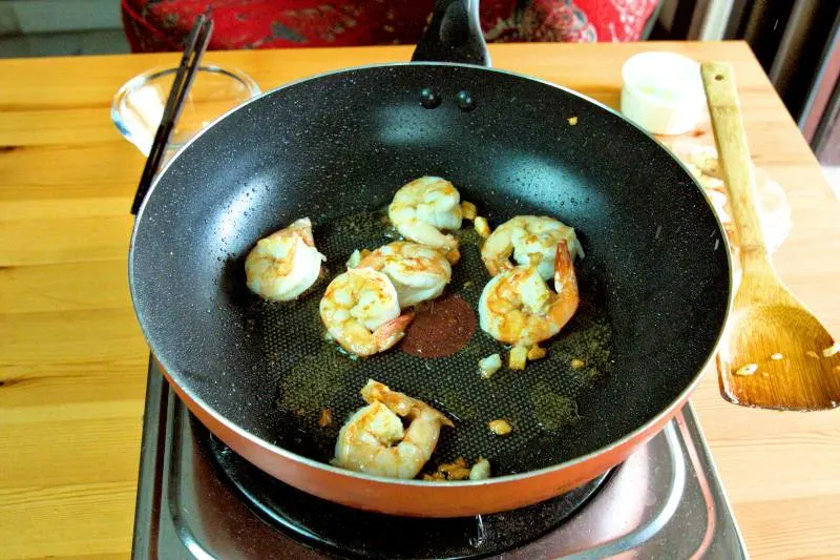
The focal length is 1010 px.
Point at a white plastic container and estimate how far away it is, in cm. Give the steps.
Position in the image: (663, 92)
Edges: (625, 62), (697, 122)
Span in the image = √((697 - 625)² + (122 - 62)²) = 94 px
Physical span ≈ 6.1 cm
Distance = focal length × physical span / span in the image = 1010 × 6.1 / 94 = 65.5 cm
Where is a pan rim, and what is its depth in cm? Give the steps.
Position in the image: (422, 482)
Edges: (128, 264), (725, 331)
Span in the image = √((725 - 128)² + (331 - 264)²) = 601 px
Physical span ≈ 24.2 cm
Distance = focal length × physical span / span in the image = 1010 × 24.2 / 601 = 40.7 cm
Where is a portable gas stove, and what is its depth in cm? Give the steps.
Position in the image: (313, 529)
Edges: (141, 499), (733, 520)
Span in the image = √((733 - 141)² + (520 - 499)²) = 592 px
Physical span ≈ 26.6 cm
Distance = focal length × physical span / span in the image = 1010 × 26.6 / 592 = 45.4 cm
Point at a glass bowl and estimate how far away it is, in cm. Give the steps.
Position in the image: (193, 112)
Edges: (112, 120), (256, 84)
Span in the image = √((256 - 112)² + (120 - 84)²) = 148 px
Physical span ≈ 9.7 cm
Distance = focal length × physical span / span in the image = 1010 × 9.7 / 148 = 66.2 cm
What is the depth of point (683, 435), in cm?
48.4
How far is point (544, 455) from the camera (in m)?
0.49
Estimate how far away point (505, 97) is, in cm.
58.3
